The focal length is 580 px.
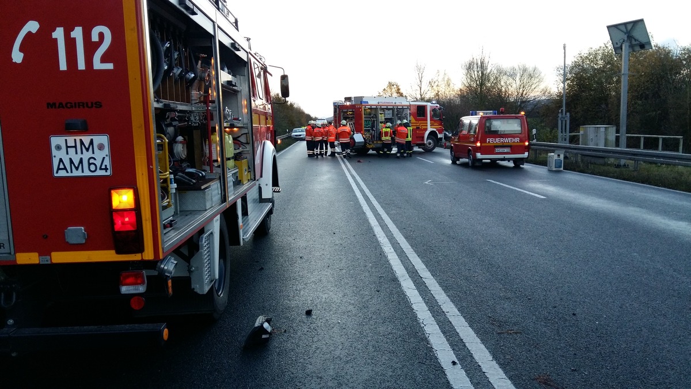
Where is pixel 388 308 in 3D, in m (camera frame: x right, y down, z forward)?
(0.40, 1.05, 5.37)

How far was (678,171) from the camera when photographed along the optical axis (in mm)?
17891

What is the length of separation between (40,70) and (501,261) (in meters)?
5.33

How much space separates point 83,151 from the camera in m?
3.42

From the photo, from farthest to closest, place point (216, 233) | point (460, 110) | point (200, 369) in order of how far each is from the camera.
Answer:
point (460, 110) → point (216, 233) → point (200, 369)

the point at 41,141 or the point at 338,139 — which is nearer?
the point at 41,141

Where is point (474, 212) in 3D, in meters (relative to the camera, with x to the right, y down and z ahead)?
(2.35, 0.34, 10.56)

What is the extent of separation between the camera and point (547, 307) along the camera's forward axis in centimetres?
529

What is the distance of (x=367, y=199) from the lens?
500 inches

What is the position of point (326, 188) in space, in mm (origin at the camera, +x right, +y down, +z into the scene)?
(-507, -166, 15219)

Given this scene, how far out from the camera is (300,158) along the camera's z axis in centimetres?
2964

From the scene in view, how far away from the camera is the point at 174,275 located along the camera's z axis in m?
4.38

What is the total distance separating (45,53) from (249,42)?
4.45 m

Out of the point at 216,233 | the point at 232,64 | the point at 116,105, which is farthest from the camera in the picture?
the point at 232,64

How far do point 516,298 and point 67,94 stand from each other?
4.23m

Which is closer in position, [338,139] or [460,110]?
[338,139]

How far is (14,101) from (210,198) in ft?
5.69

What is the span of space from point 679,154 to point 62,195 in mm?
15429

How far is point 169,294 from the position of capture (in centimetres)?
386

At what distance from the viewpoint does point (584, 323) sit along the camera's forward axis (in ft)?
16.0

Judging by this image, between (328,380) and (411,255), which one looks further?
(411,255)

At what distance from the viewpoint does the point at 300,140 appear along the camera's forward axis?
61.3 metres

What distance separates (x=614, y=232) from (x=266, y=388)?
6.62 metres
